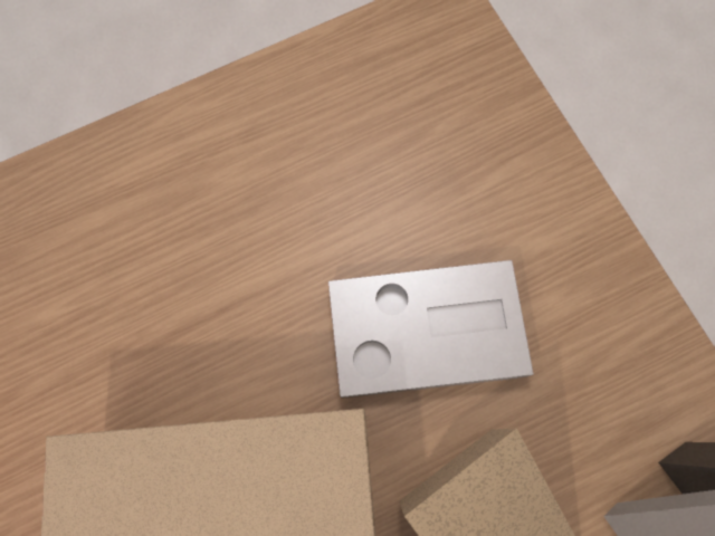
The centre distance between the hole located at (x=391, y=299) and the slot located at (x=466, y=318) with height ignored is 0.071 m.
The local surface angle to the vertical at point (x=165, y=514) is 90°.
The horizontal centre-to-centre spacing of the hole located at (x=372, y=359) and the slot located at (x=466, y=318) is 0.096 m.
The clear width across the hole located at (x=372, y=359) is 0.035 m.
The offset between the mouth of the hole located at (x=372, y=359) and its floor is 0.011 m.
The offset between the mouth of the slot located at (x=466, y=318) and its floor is 0.005 m.
